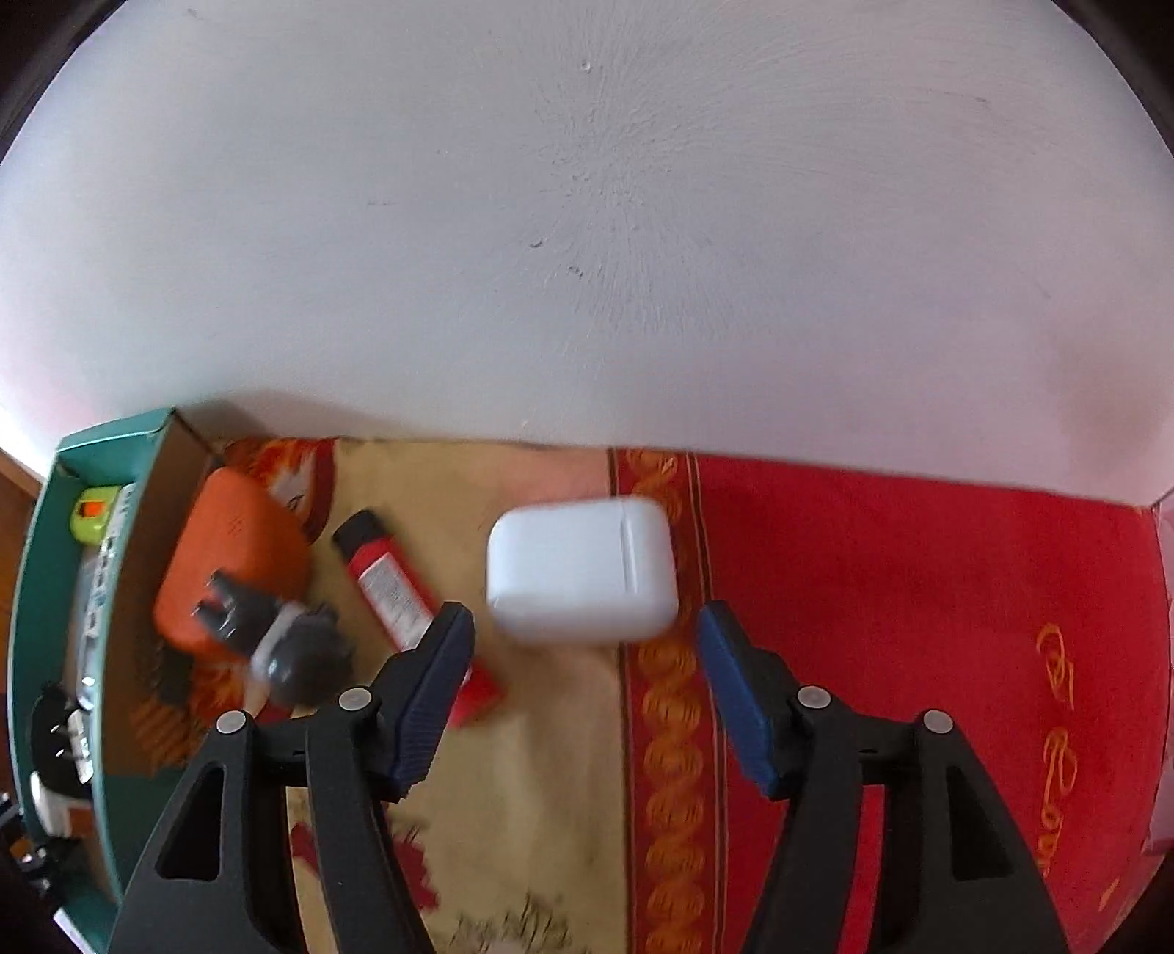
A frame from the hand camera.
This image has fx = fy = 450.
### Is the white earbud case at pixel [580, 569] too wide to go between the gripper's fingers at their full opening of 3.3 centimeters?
yes

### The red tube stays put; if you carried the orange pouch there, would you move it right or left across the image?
right

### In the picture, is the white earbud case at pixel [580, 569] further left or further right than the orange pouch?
right

